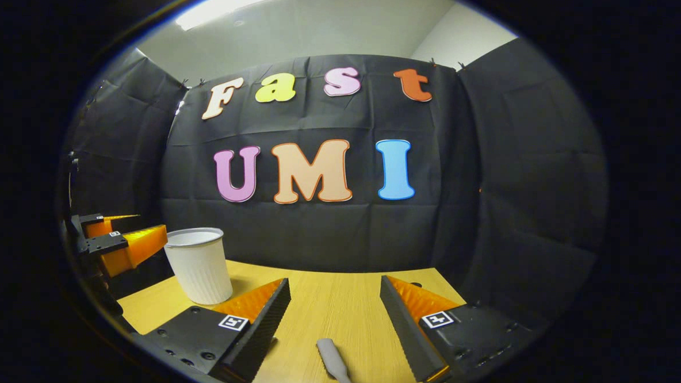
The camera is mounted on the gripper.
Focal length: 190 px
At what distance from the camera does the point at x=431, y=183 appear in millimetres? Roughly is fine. Maybe 659 mm.
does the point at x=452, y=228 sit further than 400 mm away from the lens yes
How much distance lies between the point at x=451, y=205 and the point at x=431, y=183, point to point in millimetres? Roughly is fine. Close to 138 mm.
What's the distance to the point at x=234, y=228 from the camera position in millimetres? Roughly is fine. Depth: 684 mm.
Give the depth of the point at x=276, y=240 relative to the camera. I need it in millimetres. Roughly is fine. About 677 mm.
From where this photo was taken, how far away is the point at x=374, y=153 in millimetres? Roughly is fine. 668 mm or so.
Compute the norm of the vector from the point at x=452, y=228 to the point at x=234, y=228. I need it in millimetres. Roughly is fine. Around 918 mm.
